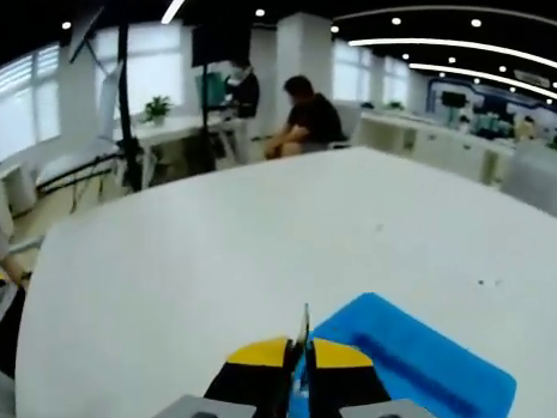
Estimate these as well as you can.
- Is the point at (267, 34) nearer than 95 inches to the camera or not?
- no
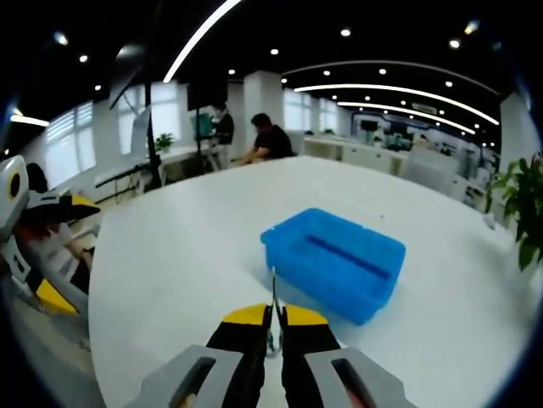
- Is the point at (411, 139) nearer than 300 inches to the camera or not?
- yes
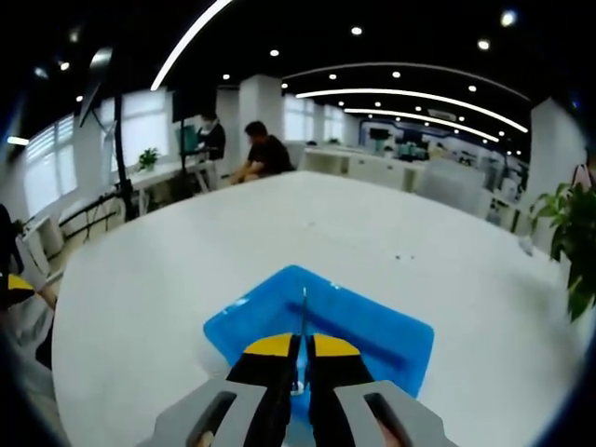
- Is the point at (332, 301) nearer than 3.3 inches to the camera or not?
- no
